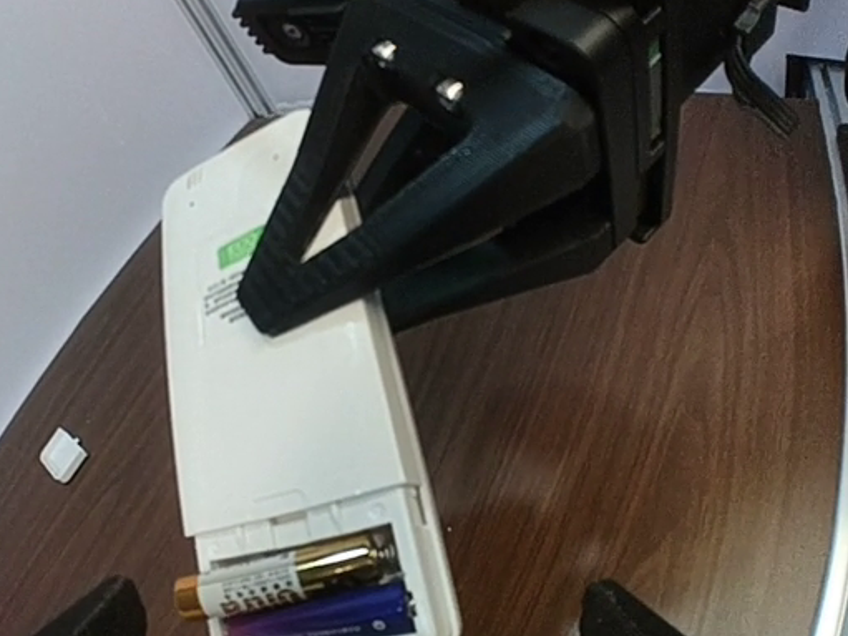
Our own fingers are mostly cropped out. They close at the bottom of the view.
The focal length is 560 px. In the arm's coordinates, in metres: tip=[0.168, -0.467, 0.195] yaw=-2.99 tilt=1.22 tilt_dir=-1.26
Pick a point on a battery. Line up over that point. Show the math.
Battery: at (352, 560)
Going straight down, the gripper lands at: (360, 617)
Offset right in the image ~ 0.001 m
Offset up in the image ~ 0.010 m
Image right, in the arm's axes = (cos(yaw), sin(yaw)) = (cos(-2.99), sin(-2.99)) = (-0.989, -0.151)
Image up, in the arm's axes = (-sin(yaw), cos(yaw)) = (0.151, -0.989)
Move = offset right * image right + offset up * image up = 0.001 * (-0.989, -0.151) + 0.010 * (0.151, -0.989) = (0.001, -0.010) m
Target = tip + move = (0.168, -0.467) + (0.001, -0.010) = (0.169, -0.477) m
Distance to move = sqrt(0.001**2 + (-0.010)**2) = 0.010 m
Lined up already (within 0.02 m)? 0.010 < 0.02, so yes
